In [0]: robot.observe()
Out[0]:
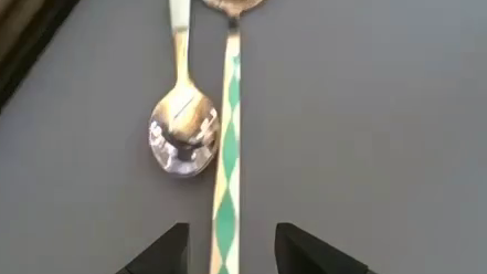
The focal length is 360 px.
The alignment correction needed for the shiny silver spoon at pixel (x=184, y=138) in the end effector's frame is 15 mm left and 22 mm up.
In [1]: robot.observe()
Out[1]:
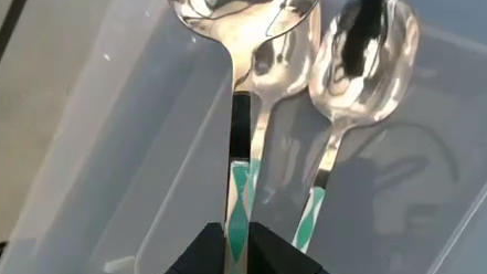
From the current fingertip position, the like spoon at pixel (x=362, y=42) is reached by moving 48 mm right, 56 mm up and 39 mm forward.
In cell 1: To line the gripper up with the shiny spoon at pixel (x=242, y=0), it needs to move 3 mm right.
